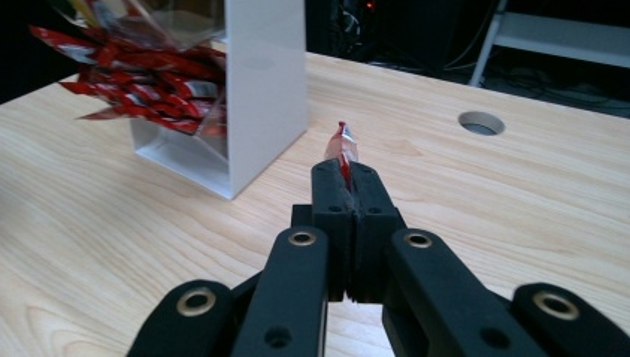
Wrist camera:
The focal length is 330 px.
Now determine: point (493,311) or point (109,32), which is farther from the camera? point (109,32)
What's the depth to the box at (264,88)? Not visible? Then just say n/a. about 271 mm
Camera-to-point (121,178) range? about 312 mm
